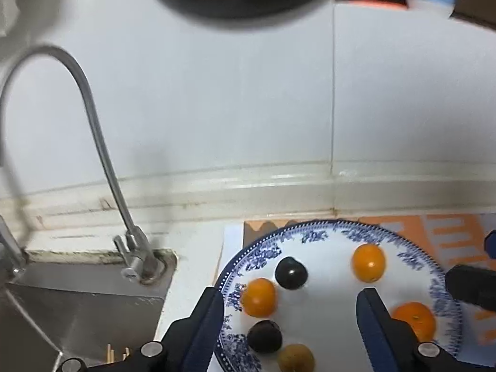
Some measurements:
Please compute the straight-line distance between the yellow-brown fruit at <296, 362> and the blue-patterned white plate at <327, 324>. 53 millimetres.
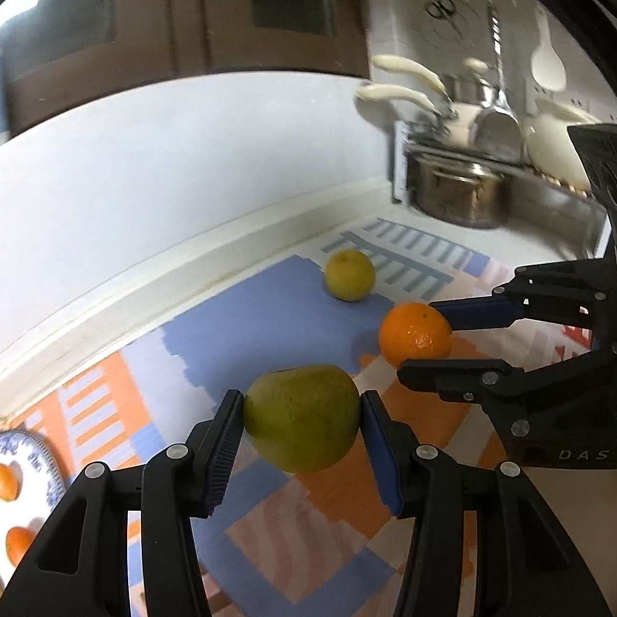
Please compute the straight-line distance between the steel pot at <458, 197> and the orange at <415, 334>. 386 millimetres.
